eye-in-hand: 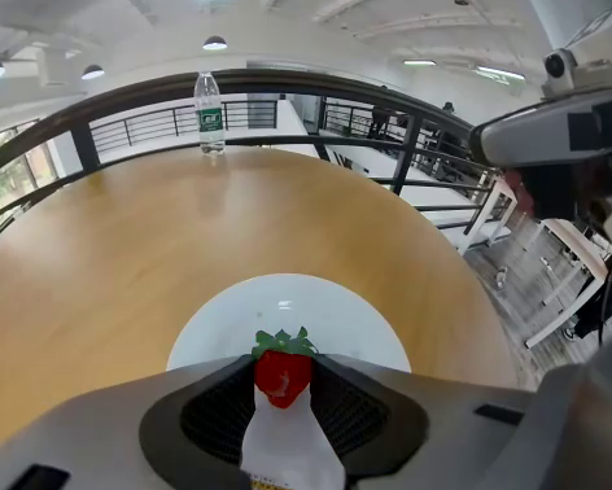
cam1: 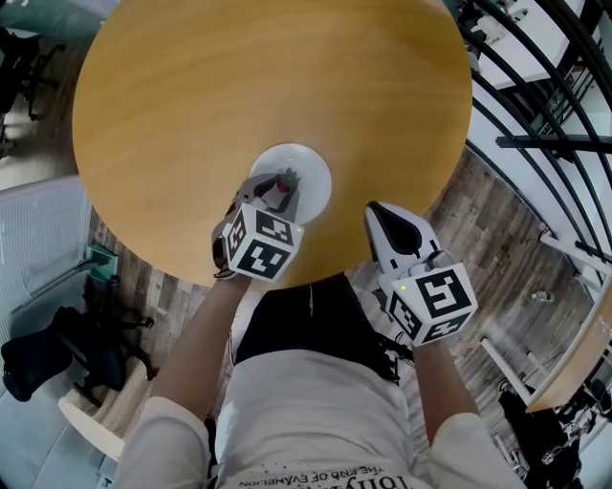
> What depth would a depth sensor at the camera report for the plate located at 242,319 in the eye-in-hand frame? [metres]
~0.127m
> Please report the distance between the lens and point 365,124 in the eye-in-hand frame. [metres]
~4.730m
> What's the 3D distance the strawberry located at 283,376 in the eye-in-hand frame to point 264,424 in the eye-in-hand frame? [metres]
~0.032m
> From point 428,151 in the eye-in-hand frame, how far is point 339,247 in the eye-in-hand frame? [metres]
~1.091m
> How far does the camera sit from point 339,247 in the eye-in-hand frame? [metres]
~0.212m
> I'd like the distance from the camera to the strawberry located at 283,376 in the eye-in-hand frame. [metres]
~0.086m
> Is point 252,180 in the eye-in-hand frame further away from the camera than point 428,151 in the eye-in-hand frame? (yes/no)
no
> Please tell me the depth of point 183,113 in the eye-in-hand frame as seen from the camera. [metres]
~4.176m
